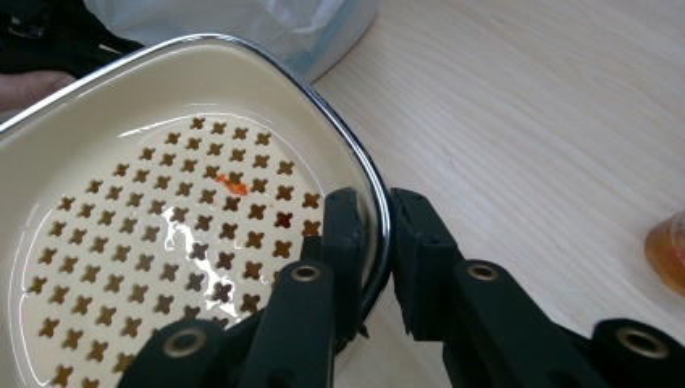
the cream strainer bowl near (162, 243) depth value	5.2 inches
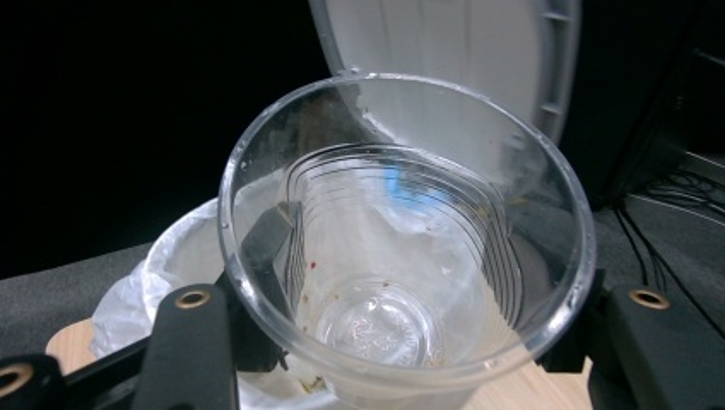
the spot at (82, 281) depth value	50.9 inches
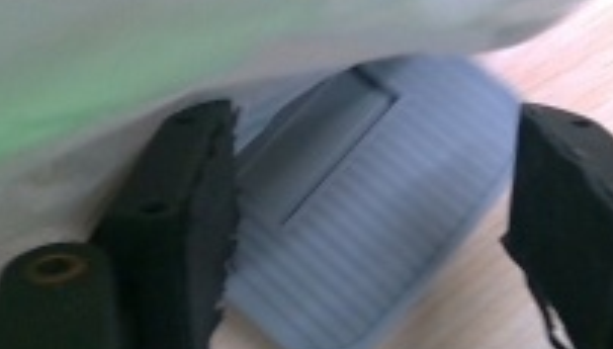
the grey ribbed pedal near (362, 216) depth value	5.2 inches
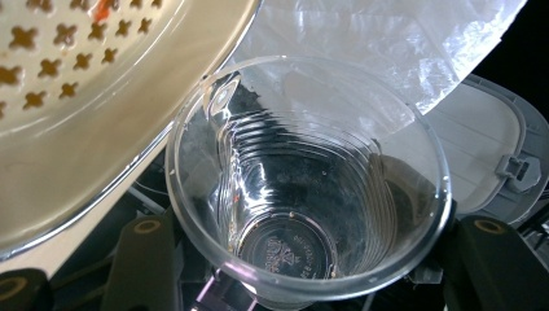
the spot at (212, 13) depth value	4.9 inches
